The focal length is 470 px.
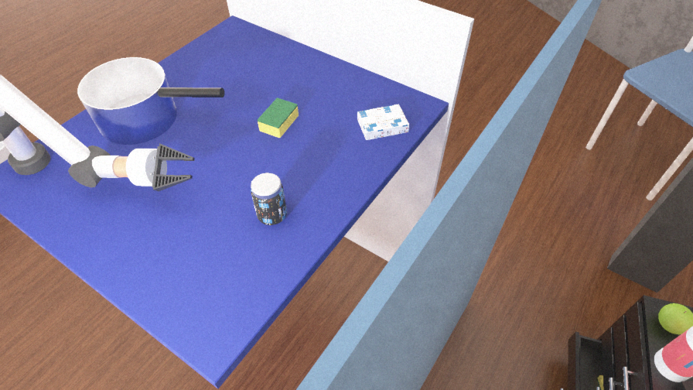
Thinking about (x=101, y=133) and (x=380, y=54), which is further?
(x=380, y=54)

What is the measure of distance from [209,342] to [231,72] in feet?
2.604

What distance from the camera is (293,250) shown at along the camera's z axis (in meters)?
0.955

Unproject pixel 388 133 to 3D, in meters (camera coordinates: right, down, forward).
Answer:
(0.104, -0.152, 1.157)

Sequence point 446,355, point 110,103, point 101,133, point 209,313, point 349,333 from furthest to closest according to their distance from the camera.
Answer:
point 446,355 > point 110,103 > point 101,133 > point 209,313 > point 349,333

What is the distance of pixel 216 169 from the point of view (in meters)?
1.097

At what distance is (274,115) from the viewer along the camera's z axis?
45.56 inches

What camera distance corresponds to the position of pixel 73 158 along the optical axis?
958 millimetres

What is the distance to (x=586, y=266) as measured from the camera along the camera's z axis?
198.3cm

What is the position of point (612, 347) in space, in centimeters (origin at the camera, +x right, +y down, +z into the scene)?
(84.7, 48.7, 148.9)

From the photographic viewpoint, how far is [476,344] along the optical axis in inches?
69.75

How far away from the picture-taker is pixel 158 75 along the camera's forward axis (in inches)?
47.29

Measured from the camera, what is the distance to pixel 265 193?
917 mm

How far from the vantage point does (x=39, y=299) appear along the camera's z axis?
1.896 metres

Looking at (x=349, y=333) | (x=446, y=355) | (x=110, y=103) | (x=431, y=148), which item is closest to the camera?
(x=349, y=333)

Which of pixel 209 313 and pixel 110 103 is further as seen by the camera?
pixel 110 103

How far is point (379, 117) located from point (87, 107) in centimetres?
69.0

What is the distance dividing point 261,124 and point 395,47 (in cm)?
40.7

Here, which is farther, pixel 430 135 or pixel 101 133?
pixel 430 135

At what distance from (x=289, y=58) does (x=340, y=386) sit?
1.126 metres

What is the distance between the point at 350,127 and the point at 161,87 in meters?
0.465

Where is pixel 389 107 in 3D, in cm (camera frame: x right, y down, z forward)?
(10.9, -22.2, 119.1)

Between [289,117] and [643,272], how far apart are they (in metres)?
1.591
